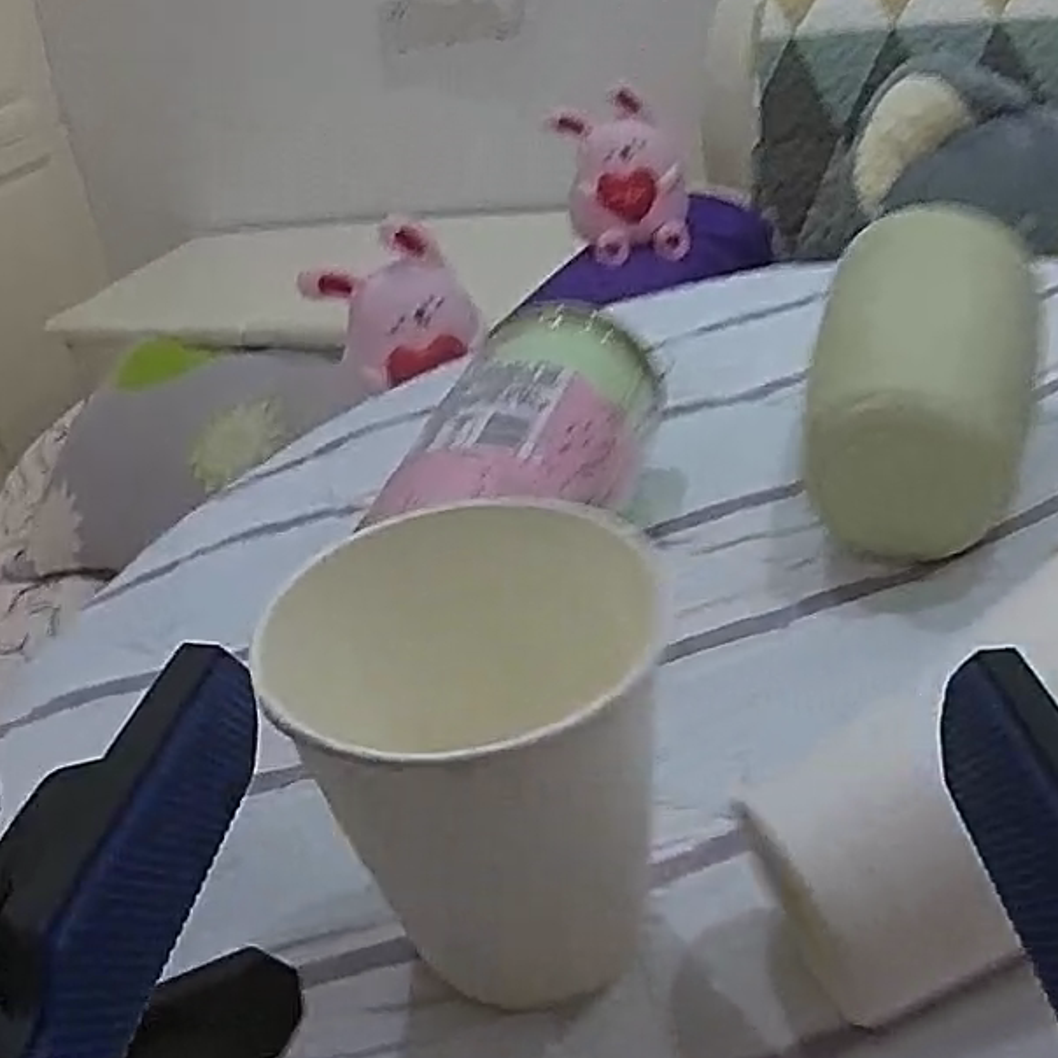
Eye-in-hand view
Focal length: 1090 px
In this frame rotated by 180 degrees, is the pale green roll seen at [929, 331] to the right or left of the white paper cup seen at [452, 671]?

Left

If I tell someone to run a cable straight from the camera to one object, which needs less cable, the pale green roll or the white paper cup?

The white paper cup

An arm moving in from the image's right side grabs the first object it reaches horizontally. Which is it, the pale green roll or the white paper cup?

The pale green roll

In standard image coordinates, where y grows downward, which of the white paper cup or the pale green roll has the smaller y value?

The pale green roll

